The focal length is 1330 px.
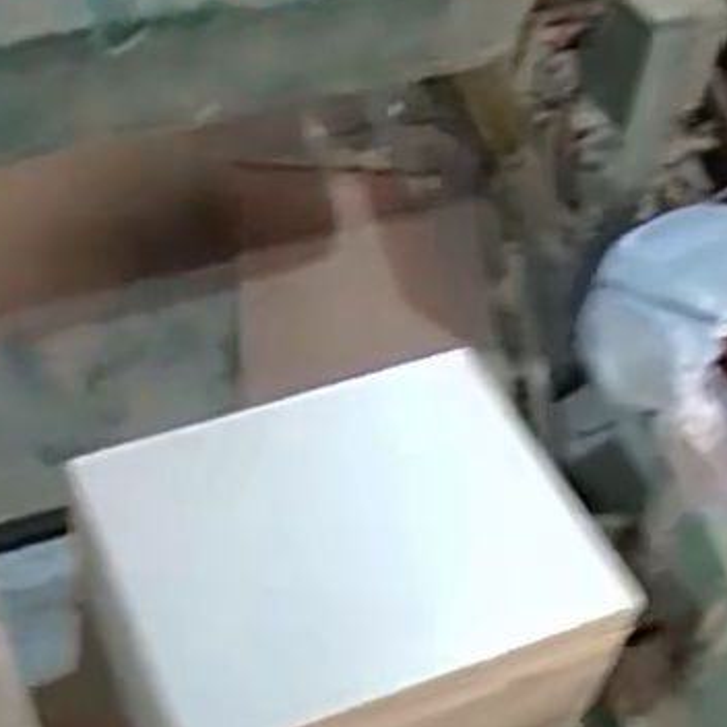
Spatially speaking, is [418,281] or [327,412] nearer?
[327,412]

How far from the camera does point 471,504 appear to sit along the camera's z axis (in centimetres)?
126.0

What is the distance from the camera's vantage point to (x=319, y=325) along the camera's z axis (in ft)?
6.071

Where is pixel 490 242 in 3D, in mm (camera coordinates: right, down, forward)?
(185, -179, 1973)

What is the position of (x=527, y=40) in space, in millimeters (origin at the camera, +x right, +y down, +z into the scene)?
(247, -489, 2017)

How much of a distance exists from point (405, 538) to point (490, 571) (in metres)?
0.082

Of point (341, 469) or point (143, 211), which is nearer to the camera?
point (341, 469)

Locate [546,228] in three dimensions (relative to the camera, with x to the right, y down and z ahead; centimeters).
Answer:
(25.9, -19.5, 192.6)

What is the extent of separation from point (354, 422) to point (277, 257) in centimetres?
63.8

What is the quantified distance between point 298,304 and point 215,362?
0.141m

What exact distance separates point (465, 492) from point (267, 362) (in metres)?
0.636

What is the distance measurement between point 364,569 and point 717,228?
50.9 cm

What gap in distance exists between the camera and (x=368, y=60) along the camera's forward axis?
1.360 metres

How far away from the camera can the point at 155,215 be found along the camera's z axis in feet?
6.745

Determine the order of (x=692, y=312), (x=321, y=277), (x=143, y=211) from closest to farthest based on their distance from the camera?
(x=692, y=312), (x=321, y=277), (x=143, y=211)

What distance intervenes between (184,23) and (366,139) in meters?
0.728

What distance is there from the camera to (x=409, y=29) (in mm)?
1431

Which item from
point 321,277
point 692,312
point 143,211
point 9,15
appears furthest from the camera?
point 143,211

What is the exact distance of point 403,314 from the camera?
1.847 metres

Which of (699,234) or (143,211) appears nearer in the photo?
(699,234)

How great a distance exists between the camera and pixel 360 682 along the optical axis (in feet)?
4.078

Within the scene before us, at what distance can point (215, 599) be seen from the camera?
1.235 m

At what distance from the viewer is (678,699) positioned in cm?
136.0
